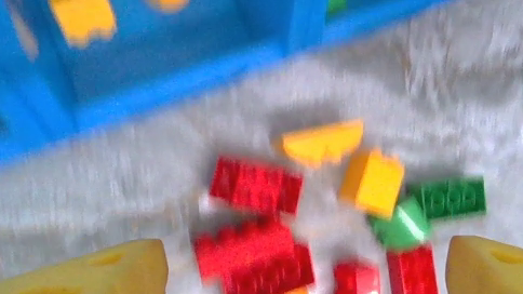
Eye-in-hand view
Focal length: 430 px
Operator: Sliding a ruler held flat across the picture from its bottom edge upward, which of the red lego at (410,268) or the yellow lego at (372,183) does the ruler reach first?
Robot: The red lego.
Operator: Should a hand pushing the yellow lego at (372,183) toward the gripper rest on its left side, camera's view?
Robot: No.
